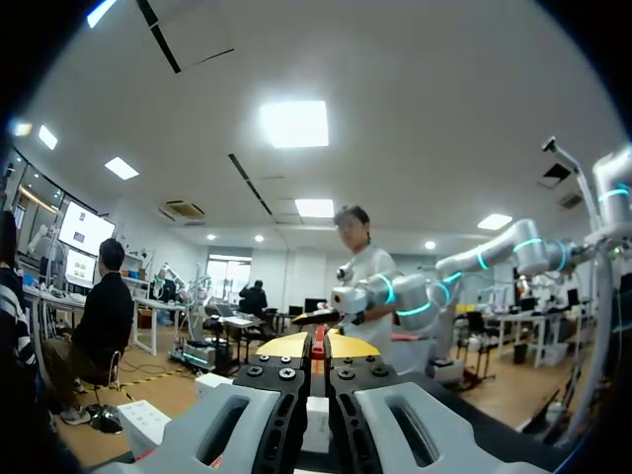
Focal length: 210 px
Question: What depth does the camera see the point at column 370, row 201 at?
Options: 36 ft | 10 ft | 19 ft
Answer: 10 ft

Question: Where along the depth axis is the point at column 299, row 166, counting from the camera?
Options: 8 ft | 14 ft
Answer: 8 ft

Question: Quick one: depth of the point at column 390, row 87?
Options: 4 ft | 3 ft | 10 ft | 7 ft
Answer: 4 ft

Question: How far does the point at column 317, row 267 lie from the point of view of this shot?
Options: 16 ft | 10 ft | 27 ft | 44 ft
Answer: 16 ft

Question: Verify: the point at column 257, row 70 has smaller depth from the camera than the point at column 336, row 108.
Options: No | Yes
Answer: Yes

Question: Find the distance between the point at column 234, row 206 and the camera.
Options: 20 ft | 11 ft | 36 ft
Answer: 11 ft

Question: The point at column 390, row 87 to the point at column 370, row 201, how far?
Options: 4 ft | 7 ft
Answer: 7 ft

